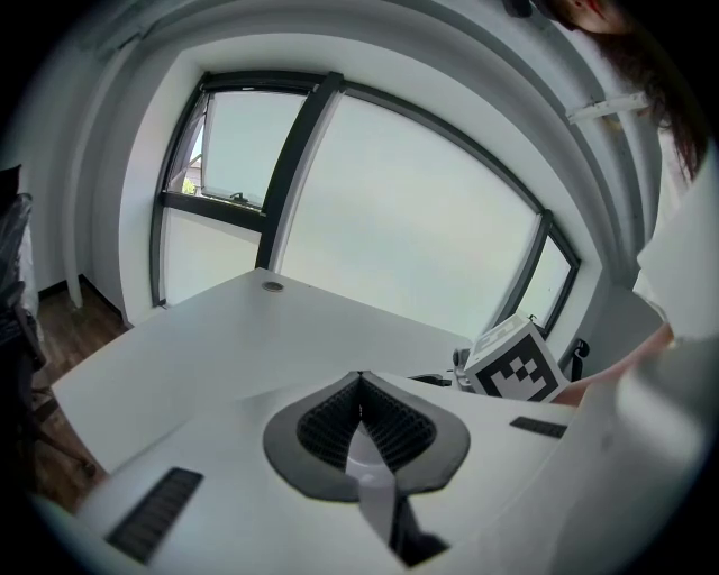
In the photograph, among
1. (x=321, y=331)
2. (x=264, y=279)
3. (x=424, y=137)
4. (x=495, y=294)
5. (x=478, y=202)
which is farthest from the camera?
(x=495, y=294)

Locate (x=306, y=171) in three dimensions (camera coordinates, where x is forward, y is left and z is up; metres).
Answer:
(0.736, 0.267, 0.588)

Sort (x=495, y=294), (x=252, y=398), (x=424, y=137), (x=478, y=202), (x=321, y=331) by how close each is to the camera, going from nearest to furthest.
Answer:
1. (x=252, y=398)
2. (x=321, y=331)
3. (x=424, y=137)
4. (x=478, y=202)
5. (x=495, y=294)

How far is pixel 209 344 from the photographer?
0.663 ft

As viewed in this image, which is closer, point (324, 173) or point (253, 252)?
point (324, 173)

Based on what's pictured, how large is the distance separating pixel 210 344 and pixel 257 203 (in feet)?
3.530

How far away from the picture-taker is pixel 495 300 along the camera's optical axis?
107.0 centimetres

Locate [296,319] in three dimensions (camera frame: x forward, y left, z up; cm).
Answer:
(36.0, 14.0, -7.1)

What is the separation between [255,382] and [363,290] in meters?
0.806

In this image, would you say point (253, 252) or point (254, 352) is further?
point (253, 252)

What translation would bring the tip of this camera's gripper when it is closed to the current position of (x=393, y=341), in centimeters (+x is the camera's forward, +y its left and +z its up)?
(31.4, -8.2, -8.9)

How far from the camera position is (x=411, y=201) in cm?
83.1

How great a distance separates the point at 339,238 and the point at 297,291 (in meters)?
0.477

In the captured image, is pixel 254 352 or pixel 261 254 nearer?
pixel 254 352

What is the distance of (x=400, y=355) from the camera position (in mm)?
377

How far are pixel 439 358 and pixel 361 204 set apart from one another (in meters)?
0.772

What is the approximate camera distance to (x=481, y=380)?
0.097 meters

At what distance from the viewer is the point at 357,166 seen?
760mm

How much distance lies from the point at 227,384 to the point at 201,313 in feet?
0.546

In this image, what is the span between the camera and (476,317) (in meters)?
1.099

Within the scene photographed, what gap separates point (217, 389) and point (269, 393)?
0.066m

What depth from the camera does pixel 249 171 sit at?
84.6 cm

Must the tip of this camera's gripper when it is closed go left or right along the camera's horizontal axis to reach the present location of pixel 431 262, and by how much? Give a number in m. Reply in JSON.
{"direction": "right", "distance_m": 0.419}

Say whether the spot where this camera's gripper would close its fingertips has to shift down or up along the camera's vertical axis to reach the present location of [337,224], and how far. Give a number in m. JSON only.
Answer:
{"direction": "up", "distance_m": 0.385}

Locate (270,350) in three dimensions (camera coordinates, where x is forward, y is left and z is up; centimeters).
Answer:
(24.9, 14.6, -10.4)

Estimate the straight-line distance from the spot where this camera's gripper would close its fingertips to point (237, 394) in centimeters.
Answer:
18.3

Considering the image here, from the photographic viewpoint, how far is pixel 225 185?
89.1cm
